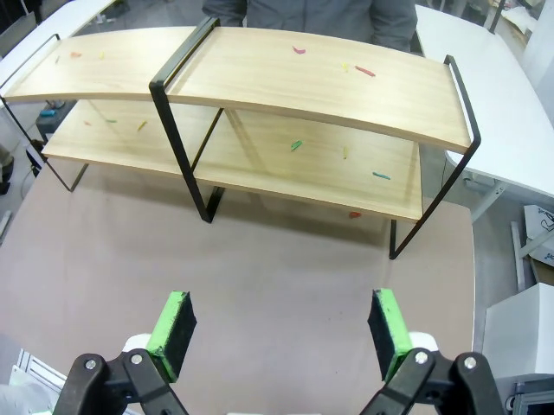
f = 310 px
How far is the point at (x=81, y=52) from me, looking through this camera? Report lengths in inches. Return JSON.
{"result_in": 18.0}
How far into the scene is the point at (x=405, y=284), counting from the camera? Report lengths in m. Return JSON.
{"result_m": 0.589}
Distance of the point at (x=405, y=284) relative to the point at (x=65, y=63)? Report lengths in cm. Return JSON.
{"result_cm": 79.9}
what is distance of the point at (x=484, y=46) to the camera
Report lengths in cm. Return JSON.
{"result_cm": 112.2}
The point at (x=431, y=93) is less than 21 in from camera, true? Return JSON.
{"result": true}
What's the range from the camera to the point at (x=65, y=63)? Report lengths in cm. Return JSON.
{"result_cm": 44.3}
